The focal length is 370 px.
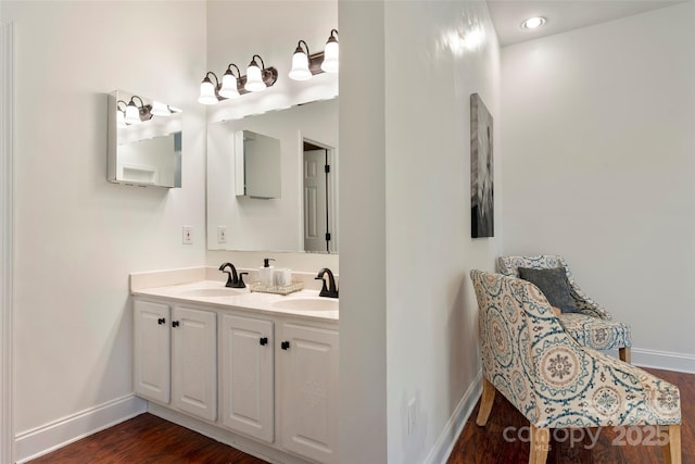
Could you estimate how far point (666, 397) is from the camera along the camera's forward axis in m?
1.35

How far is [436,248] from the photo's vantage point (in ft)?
5.50

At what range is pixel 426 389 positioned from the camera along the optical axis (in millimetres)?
1527

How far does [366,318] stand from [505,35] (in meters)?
3.10

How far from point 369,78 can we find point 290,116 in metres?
1.28

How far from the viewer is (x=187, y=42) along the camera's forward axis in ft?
8.69

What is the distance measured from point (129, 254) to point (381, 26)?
1.98 m

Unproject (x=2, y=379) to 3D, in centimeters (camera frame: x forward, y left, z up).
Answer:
(172, 161, -69)

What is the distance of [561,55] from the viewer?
3.15m

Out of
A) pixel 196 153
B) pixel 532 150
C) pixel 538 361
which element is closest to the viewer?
pixel 538 361

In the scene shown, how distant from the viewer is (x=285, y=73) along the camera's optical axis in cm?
245

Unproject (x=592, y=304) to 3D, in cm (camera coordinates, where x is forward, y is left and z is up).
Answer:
(264, -176, -52)

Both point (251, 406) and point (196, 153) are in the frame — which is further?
point (196, 153)

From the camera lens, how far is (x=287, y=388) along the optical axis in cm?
164

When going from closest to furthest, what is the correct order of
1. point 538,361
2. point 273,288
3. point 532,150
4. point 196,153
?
point 538,361 → point 273,288 → point 196,153 → point 532,150

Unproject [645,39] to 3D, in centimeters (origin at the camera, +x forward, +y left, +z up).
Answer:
(285, -231, 149)

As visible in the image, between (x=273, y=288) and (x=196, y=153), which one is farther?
(x=196, y=153)

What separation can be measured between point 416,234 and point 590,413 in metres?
0.96

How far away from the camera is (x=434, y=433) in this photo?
1.62 metres

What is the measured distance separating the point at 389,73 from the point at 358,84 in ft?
0.34

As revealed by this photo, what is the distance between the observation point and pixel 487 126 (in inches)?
103

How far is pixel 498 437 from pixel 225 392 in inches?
55.8

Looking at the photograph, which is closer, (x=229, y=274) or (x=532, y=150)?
(x=229, y=274)
